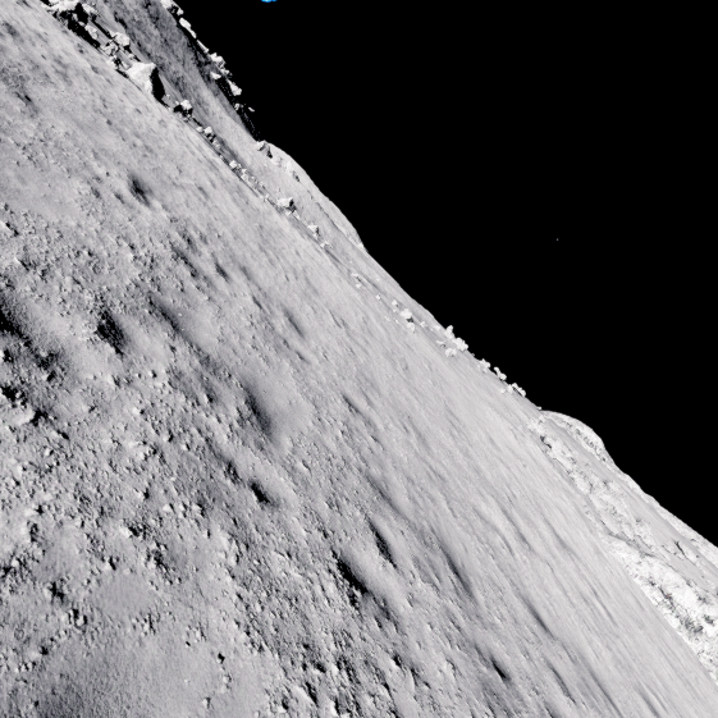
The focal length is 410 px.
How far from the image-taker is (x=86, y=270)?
4.65m

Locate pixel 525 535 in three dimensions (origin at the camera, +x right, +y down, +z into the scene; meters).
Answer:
(4.31, 4.61, 10.57)

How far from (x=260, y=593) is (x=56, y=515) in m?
1.65

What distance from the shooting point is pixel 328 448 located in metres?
6.14

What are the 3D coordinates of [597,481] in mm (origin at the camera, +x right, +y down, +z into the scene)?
(11522, 5995, 19913)

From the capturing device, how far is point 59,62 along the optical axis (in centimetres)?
1044

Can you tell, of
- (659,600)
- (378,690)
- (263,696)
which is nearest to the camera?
(263,696)

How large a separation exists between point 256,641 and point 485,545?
21.3 feet

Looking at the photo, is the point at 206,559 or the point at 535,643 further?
the point at 535,643

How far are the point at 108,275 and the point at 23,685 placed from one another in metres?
4.27

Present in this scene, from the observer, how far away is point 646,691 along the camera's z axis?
29.7ft

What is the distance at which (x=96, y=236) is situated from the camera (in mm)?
5417

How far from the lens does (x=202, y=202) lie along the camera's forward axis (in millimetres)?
10809

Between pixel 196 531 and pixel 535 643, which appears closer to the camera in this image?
pixel 196 531

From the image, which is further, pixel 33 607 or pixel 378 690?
pixel 378 690

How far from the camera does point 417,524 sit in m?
6.64

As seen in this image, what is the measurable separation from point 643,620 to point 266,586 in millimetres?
14660

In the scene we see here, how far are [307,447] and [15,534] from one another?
3666mm

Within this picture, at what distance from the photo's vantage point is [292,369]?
23.9 ft

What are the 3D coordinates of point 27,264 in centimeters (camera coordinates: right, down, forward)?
(-323, -92, 395)

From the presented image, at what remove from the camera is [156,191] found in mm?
8688

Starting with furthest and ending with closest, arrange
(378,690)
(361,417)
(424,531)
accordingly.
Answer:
(361,417) → (424,531) → (378,690)

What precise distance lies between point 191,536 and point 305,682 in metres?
1.41
